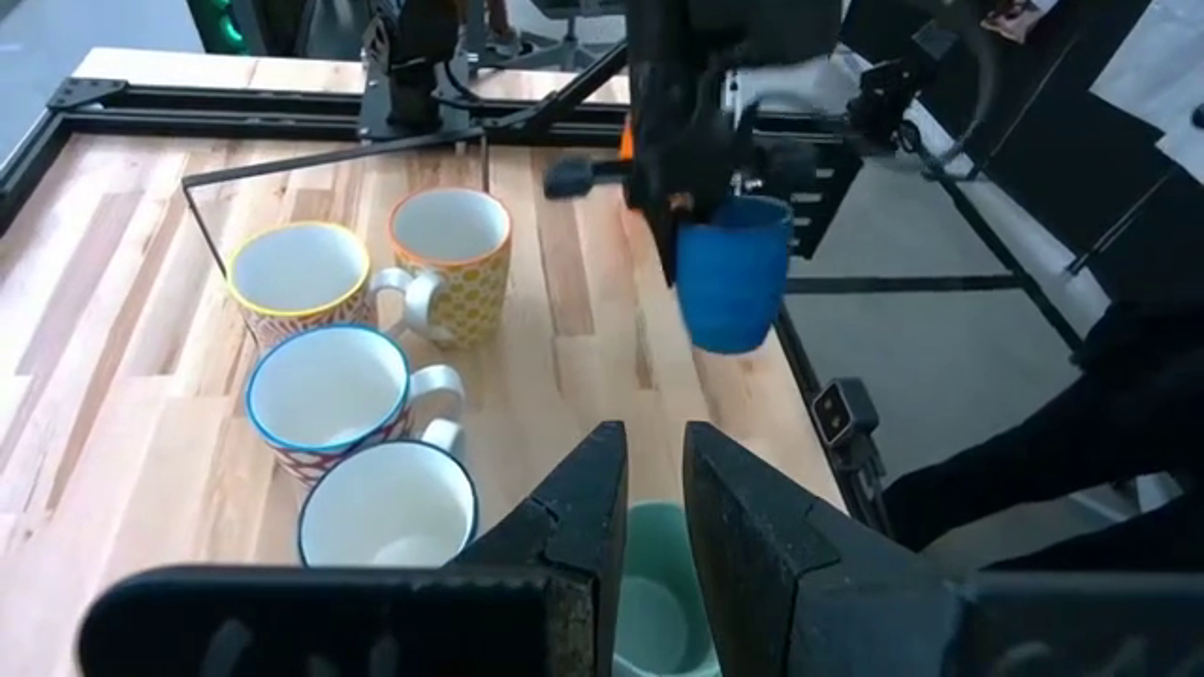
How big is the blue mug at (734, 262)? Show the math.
Actual size ≈ 11.8 cm
Opposite edges: (734, 196), (734, 354)
Apparent size = 354 - 196 = 158 px
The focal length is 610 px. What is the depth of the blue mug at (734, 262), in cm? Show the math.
Depth = focal length * actual size / apparent size = 610 * 11.8 / 158 = 45.6 cm
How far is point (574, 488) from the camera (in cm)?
7.7
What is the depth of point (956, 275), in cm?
214.4
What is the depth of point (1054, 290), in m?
2.164
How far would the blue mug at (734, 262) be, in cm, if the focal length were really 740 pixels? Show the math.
Depth = focal length * actual size / apparent size = 740 * 11.8 / 158 = 55.3 cm
